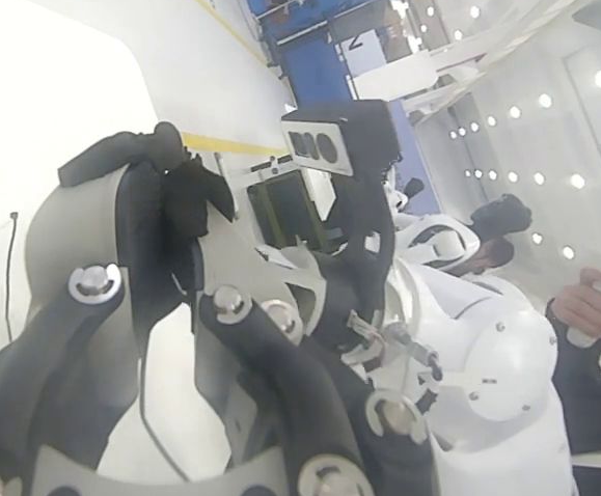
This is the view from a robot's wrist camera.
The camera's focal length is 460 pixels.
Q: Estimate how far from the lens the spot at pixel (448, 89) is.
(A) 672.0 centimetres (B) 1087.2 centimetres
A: A
